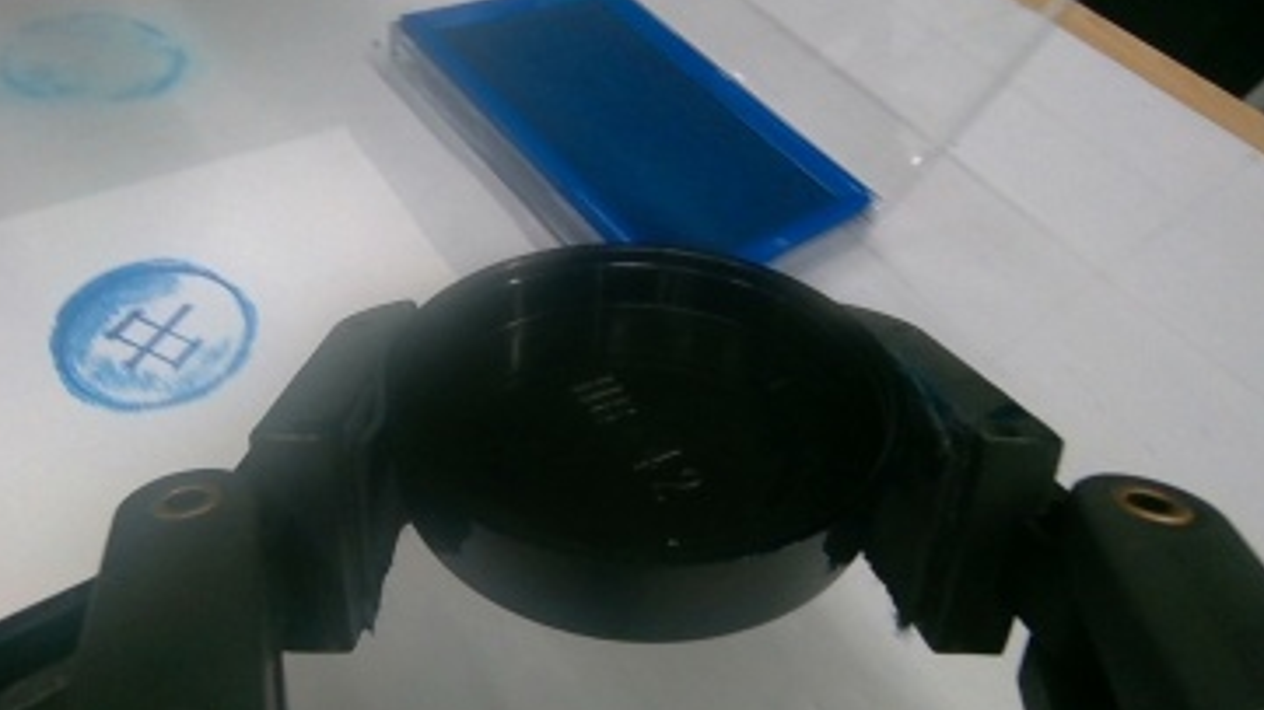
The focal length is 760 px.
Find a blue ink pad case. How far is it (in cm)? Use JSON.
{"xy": [617, 131], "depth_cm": 22.2}
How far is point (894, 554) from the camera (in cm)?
8.5
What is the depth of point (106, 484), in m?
0.147
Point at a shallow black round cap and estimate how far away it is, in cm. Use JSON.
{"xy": [646, 407], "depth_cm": 10.7}
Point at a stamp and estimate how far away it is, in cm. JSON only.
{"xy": [155, 327], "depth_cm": 17.1}
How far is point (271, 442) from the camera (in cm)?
7.2
